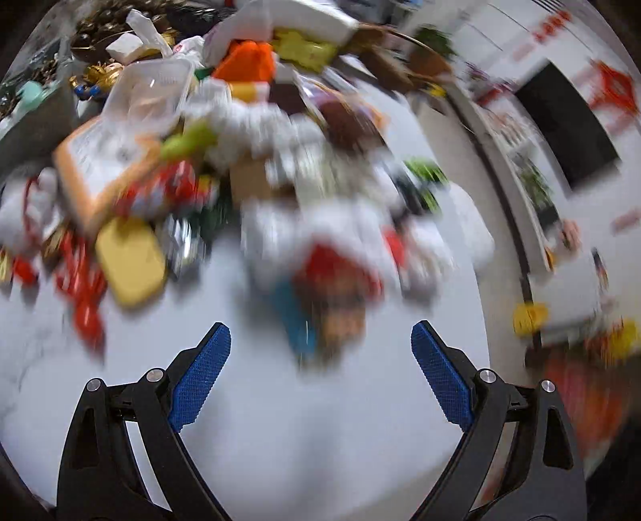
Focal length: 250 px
point (346, 425) distance from viewpoint: 178 millimetres
point (357, 330) distance from viewpoint: 185 millimetres
point (146, 381) distance from viewpoint: 60 millimetres
point (326, 148) distance from viewpoint: 161 millimetres
point (308, 410) distance from viewpoint: 171 millimetres
point (278, 55) distance from viewpoint: 279 millimetres
sensor-to-point (296, 458) distance: 152 millimetres
distance from point (308, 410) to point (326, 148): 199 millimetres
